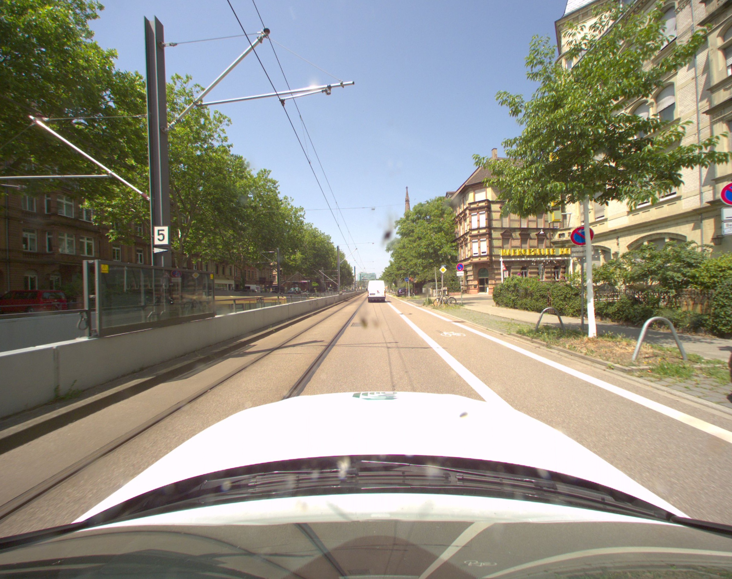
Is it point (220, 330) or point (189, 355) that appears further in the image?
point (220, 330)

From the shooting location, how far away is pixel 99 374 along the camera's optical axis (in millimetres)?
4227

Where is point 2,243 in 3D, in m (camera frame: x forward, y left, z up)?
(23.90, 32.18, 3.80)

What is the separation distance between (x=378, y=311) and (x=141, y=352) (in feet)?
48.8

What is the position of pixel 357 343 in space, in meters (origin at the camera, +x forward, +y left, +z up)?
(7.81, 0.39, -1.56)

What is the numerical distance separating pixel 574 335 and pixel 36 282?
45517 millimetres

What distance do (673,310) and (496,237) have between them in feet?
104

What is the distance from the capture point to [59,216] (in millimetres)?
27171

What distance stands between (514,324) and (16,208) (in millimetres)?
41024

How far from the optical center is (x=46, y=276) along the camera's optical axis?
87.5 feet

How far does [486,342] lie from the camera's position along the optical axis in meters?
7.62

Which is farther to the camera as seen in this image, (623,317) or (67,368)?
(623,317)

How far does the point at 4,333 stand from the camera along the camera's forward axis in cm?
901

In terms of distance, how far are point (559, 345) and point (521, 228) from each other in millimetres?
37353

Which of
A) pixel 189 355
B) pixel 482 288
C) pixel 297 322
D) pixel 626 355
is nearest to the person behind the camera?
pixel 626 355

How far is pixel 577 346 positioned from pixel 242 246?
4354 cm

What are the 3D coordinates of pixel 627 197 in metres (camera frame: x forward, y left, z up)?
(5.51, -5.16, 1.80)

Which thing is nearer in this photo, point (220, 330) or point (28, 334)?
point (220, 330)

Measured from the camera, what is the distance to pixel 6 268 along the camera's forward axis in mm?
24061

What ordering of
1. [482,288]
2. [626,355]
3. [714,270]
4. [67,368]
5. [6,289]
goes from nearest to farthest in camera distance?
[67,368] → [626,355] → [714,270] → [6,289] → [482,288]

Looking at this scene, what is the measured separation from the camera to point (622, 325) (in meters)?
9.00

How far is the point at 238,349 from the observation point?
24.0 feet

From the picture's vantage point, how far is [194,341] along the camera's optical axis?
6.48 meters
